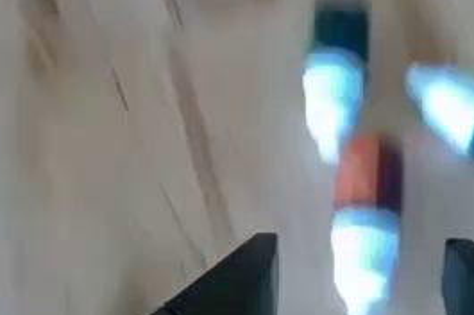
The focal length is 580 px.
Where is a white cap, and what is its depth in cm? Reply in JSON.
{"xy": [448, 92], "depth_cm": 17.5}
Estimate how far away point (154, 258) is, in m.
0.17
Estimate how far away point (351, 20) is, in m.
0.18
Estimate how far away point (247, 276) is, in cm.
8.6
